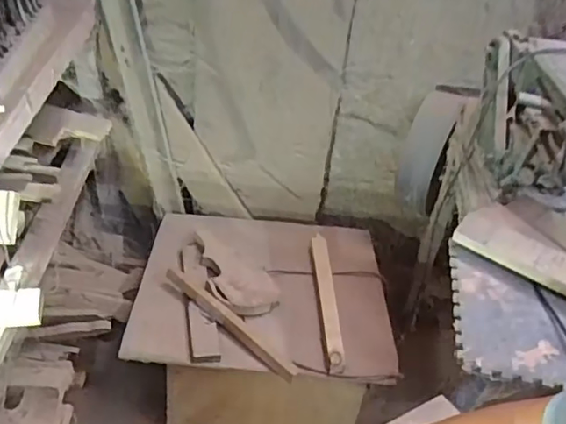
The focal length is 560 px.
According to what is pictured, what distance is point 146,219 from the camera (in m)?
1.795

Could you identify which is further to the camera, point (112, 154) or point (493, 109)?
point (112, 154)

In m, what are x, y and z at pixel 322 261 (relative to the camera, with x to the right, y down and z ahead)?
(0.103, 0.137, 1.513)

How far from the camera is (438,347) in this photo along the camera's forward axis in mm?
1653

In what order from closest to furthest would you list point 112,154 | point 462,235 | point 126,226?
point 462,235 → point 112,154 → point 126,226

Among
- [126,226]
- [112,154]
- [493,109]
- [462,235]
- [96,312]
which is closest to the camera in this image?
[462,235]

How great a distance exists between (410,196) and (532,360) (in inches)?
30.33

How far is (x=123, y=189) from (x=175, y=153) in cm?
23.3

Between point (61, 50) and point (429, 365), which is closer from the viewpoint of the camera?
point (61, 50)

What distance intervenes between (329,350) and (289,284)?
24.4cm

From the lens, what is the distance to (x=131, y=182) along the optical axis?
5.532 ft

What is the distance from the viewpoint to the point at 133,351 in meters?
1.190

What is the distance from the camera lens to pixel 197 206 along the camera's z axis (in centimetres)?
167.7

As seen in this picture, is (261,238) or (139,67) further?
(261,238)

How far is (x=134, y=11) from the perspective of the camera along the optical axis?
132.5 cm

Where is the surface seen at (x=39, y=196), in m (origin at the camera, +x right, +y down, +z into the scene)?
(-0.521, -0.032, 1.163)

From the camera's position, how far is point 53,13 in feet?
3.879

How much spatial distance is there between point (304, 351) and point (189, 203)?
2.122 ft

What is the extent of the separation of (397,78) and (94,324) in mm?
1020

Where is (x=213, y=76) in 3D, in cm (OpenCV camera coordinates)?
(-18.8, -35.5, 149.7)

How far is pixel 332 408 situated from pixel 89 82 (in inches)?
40.54

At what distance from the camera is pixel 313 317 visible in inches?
52.76

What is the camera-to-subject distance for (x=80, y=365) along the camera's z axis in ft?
4.837
